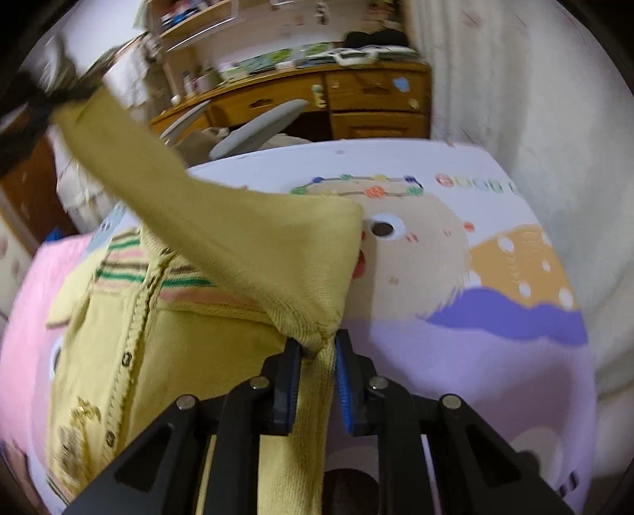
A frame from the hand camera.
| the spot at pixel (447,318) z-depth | 135 millimeters |
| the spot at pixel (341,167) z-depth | 257 millimeters |
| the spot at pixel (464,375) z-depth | 112 millimeters |
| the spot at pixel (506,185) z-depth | 203 millimeters |
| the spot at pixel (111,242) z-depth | 238 millimeters |
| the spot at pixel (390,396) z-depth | 69 millimeters |
